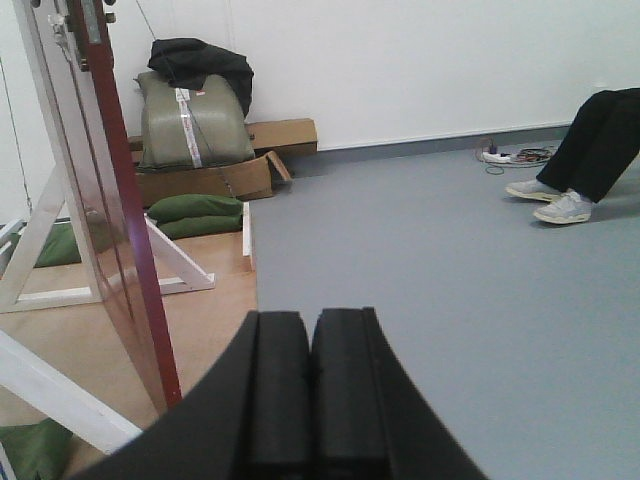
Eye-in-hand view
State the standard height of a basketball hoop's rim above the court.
10 feet (about 3.05 m)
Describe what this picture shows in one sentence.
A room with a grey floor and white walls holds a red-edged frame with white braces, green bags and cardboard on the left, while a person's legs in dark trousers and light shoes are visible on the right and dark gripper fingers reach in from the bottom.
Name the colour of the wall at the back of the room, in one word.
White
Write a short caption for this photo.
A gripper's view across a grey floor, with a braced frame and green bags to one side.
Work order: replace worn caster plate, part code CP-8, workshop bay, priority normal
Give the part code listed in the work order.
CP-8
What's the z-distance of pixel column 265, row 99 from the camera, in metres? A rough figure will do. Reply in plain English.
Its depth is about 3.3 metres.
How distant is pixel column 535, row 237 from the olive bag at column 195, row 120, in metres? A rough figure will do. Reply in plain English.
approx 1.8 metres
